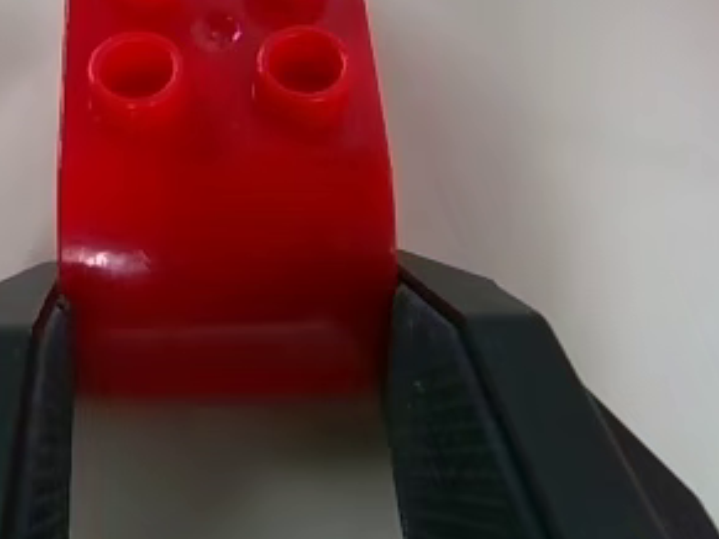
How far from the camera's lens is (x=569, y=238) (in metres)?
0.120

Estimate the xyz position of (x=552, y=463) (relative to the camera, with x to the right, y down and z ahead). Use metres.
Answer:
(0.012, 0.012, 0.067)

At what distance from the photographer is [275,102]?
0.086m

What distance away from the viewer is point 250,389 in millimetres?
99

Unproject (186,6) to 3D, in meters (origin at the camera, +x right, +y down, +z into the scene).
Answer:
(-0.017, -0.026, 0.093)

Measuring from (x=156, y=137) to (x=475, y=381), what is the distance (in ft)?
0.117

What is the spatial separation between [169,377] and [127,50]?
3.2 centimetres

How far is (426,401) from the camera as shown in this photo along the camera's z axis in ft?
0.265

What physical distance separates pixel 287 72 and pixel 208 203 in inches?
0.58

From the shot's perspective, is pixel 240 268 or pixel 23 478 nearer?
pixel 23 478

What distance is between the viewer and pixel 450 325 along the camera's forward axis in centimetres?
7.7

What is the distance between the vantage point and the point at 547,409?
0.070 meters

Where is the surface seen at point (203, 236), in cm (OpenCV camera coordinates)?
(-1.4, -0.3, 8.4)

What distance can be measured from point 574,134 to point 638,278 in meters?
0.020

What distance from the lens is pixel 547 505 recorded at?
0.065m

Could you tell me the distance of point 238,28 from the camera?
0.304 feet

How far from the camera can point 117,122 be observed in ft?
0.281
